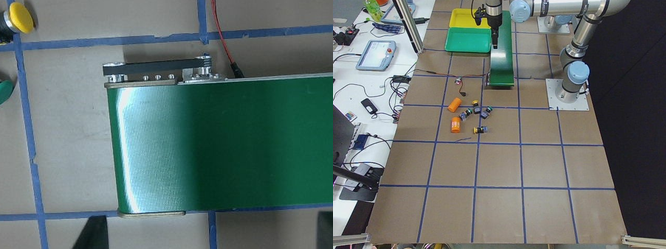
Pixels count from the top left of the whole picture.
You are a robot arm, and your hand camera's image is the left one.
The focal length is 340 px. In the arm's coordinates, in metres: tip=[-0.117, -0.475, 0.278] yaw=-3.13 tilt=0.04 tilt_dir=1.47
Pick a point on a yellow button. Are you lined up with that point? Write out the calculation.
Yellow button: pixel (17, 15)
Spot straight below the gripper: (196, 119)
Offset right in the image ≈ -0.210 m
Offset up in the image ≈ 0.121 m
Image right, in the arm's axes = (cos(yaw), sin(yaw)) = (cos(-3.13), sin(-3.13)) = (-1.000, -0.012)
Image up, in the arm's axes = (-sin(yaw), cos(yaw)) = (0.012, -1.000)
Move = offset right × image right + offset up × image up = -0.210 × (-1.000, -0.012) + 0.121 × (0.012, -1.000) = (0.211, -0.118) m
Goal = tip + move = (-0.117, -0.475) + (0.211, -0.118) = (0.094, -0.593) m
Length of the move = √(0.211² + (-0.118)²) = 0.242 m
Lined up (within 0.02 m)? 0.242 ≥ 0.02, so no
